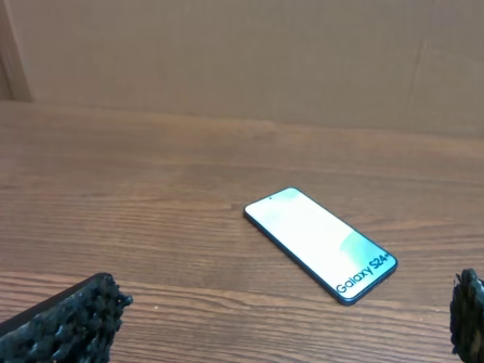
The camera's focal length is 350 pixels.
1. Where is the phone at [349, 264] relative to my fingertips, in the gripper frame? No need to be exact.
right: 5 centimetres; down: 15 centimetres; forward: 18 centimetres
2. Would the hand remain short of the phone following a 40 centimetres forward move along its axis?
nope
